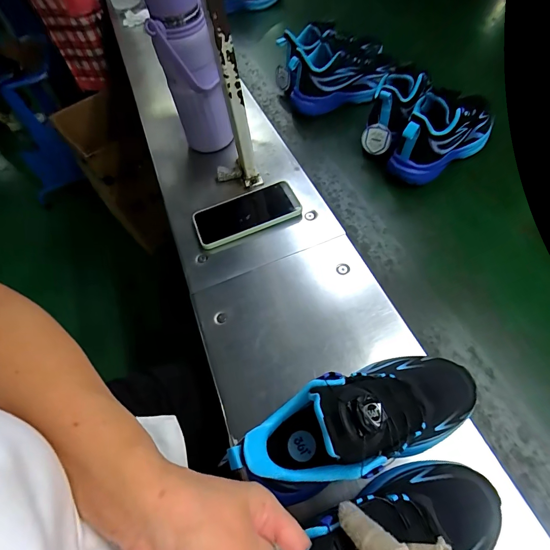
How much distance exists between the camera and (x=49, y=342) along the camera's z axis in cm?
25.0

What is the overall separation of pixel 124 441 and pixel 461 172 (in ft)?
1.967

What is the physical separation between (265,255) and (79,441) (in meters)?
0.330

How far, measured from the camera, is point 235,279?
475 mm

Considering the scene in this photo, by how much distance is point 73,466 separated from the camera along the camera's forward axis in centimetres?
20.0

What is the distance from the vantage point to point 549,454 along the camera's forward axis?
1.104 ft

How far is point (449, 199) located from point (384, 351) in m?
0.299

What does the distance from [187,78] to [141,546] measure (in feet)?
1.833

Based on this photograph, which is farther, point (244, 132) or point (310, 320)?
point (244, 132)

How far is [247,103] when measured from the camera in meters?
0.671

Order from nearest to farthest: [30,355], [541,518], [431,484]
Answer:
1. [30,355]
2. [431,484]
3. [541,518]

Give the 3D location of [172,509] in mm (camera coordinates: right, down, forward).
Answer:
(-56, 129, 187)

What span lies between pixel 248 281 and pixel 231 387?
0.486 feet

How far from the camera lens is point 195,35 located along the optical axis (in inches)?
19.14

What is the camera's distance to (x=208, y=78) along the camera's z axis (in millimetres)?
507

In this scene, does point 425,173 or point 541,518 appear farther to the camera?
point 425,173

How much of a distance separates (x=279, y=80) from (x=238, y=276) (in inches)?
18.97

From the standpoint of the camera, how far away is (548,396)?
0.379m

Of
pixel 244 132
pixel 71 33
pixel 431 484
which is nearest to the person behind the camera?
pixel 431 484

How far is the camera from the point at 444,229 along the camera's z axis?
522 mm

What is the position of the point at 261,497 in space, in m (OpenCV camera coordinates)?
(-0.009, 0.144, 0.219)

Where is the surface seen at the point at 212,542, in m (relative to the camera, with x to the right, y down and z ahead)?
(-0.034, 0.145, 0.184)
